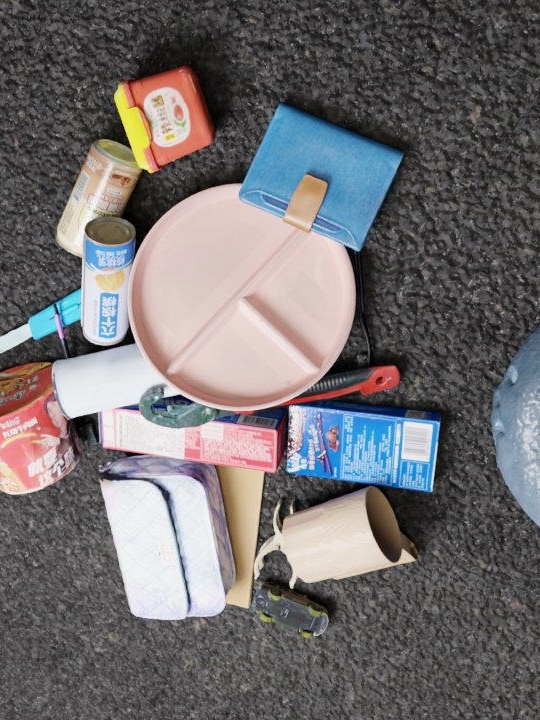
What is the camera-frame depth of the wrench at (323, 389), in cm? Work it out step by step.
Opposite edges: (138, 409), (395, 386)
True size across the line of sight ≈ 27.1 cm
Size in the image = √((395 − 138)² + (409 − 386)²) = 258 px
Focal length ≈ 920 px
Depth = focal length × true size / size in the image = 920 × 27.1 / 258 = 96.6 cm
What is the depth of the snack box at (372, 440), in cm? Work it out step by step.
Opposite edges: (287, 436), (436, 452)
True size across the line of sight ≈ 16.2 cm
Size in the image = √((436 − 287)² + (452 − 436)²) = 150 px
Depth = focal length × true size / size in the image = 920 × 16.2 / 150 = 99.4 cm
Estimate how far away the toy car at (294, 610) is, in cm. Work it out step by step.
Opposite edges: (253, 596), (327, 626)
True size across the line of sight ≈ 9.5 cm
Size in the image = √((327 − 253)² + (626 − 596)²) = 80 px
Depth = focal length × true size / size in the image = 920 × 9.5 / 80 = 109.2 cm
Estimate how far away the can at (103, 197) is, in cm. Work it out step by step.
Opposite edges: (122, 144), (74, 255)
True size across the line of sight ≈ 12.8 cm
Size in the image = √((122 − 74)² + (255 − 144)²) = 121 px
Depth = focal length × true size / size in the image = 920 × 12.8 / 121 = 97.3 cm
